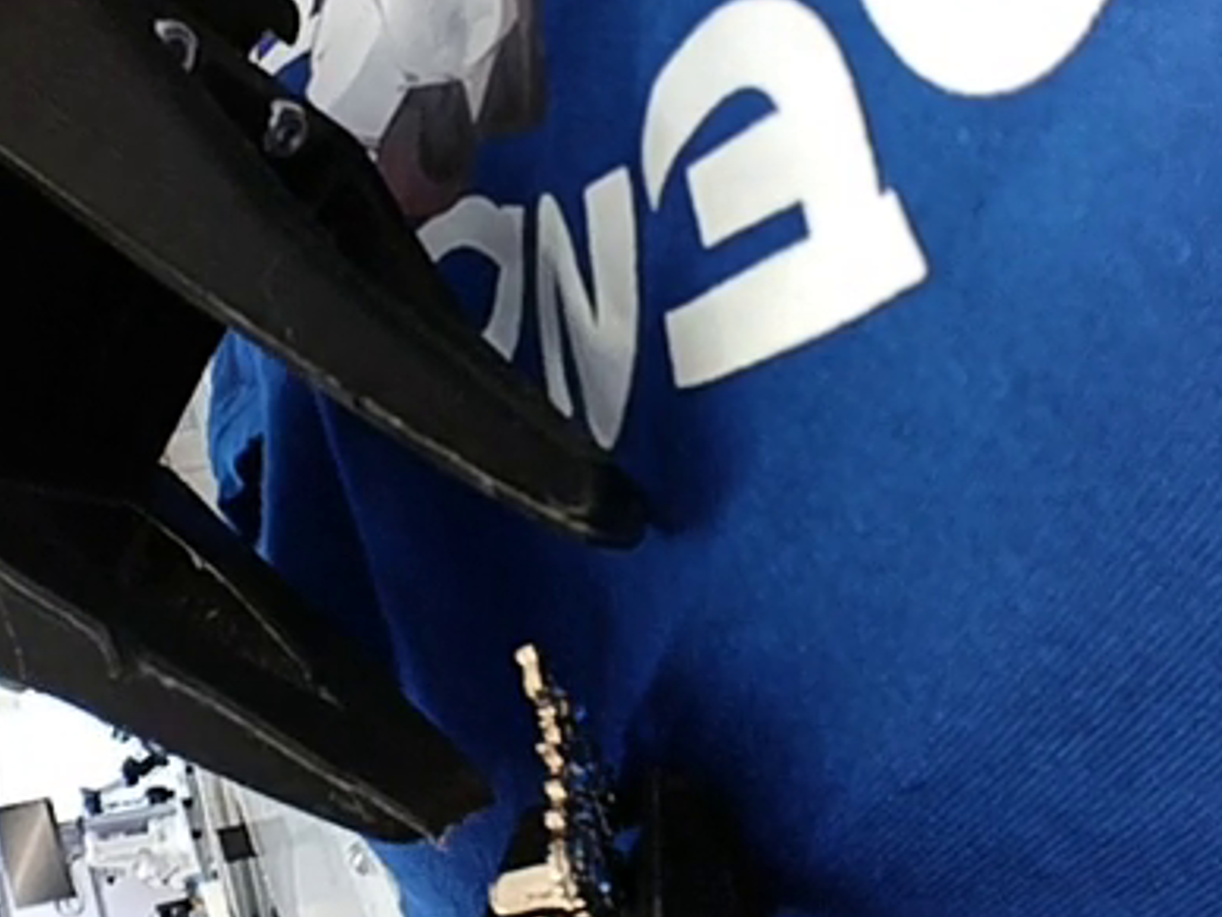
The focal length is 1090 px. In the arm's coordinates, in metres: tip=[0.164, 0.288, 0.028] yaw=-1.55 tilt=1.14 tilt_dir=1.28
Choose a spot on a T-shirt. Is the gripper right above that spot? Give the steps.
T-shirt: at (955, 26)
Where the gripper would land: (690, 815)
Gap right in the image ≈ 0.024 m
Gap up in the image ≈ 0.074 m
Image right, in the arm's axes = (cos(yaw), sin(yaw)) = (cos(-1.55), sin(-1.55)) = (0.021, -1.000)
Image up, in the arm's axes = (-sin(yaw), cos(yaw)) = (1.000, 0.021)
Move = gap right × image right + gap up × image up = 0.024 × (0.021, -1.000) + 0.074 × (1.000, 0.021) = (0.075, -0.022) m
Goal = tip + move = (0.164, 0.288) + (0.075, -0.022) = (0.239, 0.266) m
Distance to move = √(0.075² + (-0.022)²) = 0.078 m
Lined up (within 0.02 m)? 0.078 ≥ 0.02, so no
